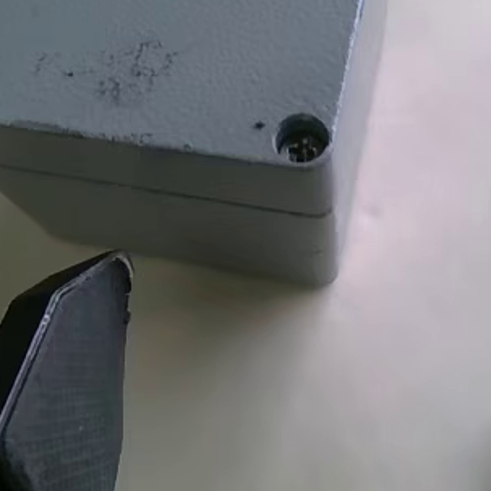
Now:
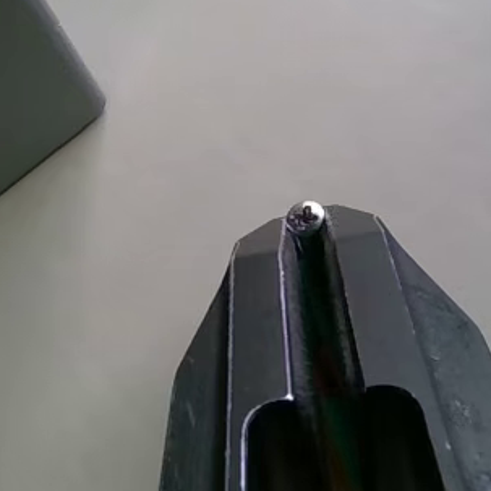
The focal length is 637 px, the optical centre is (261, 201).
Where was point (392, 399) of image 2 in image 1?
on the gripper
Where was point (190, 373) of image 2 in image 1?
on the gripper
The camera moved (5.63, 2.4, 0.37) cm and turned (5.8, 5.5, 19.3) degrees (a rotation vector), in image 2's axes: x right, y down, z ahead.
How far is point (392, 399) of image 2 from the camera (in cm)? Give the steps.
Same point in image 1: it moves with the camera, so can't triangulate
Estimated depth ~ 6.3 cm
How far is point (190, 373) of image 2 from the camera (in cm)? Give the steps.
Same point in image 1: it moves with the camera, so can't triangulate
Estimated depth ~ 7.0 cm
